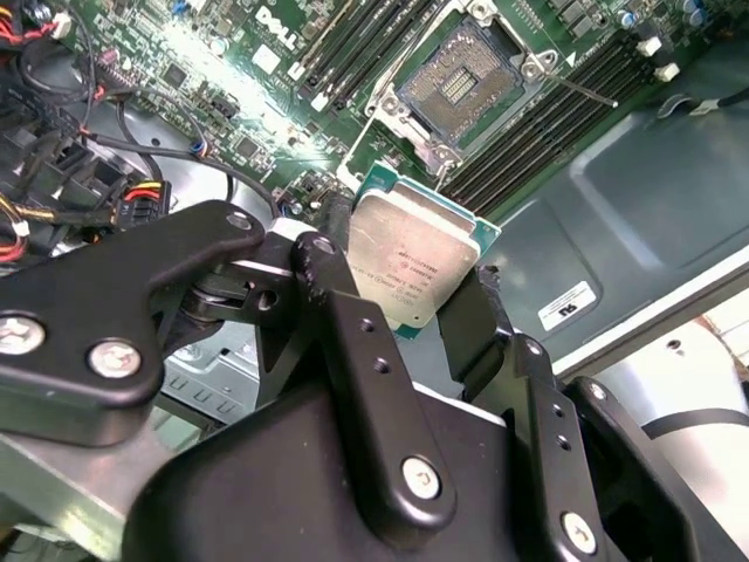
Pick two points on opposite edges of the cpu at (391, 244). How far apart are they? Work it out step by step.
True span ≈ 4.2 cm
Edges: (350, 219), (457, 286)
Apparent span = sqrt((457 - 350)^2 + (286 - 219)^2) = 126 px
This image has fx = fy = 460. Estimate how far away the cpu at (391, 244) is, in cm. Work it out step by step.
Distance from the camera = focal length * true span / apparent span = 460 * 4.2 / 126 = 15.3 cm
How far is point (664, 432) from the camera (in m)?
0.341
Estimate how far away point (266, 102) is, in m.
0.289
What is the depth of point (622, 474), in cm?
9.8
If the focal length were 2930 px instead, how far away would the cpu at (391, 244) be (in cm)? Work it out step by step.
Distance from the camera = focal length * true span / apparent span = 2930 * 4.2 / 126 = 97.7 cm
